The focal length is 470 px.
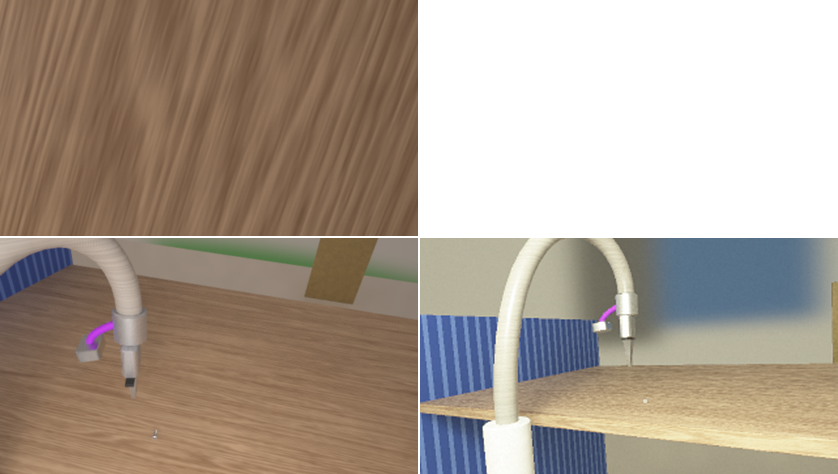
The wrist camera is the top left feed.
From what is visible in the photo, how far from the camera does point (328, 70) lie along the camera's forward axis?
7.44 inches

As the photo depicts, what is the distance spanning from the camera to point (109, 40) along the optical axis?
194mm

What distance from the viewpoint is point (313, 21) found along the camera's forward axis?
186 millimetres

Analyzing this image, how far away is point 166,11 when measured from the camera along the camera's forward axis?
190 mm

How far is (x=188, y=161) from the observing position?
0.202 meters

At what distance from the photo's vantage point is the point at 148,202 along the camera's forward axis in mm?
207

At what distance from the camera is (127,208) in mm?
208

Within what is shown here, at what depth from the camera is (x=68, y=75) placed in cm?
19.8

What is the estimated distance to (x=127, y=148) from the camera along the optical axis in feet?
0.665
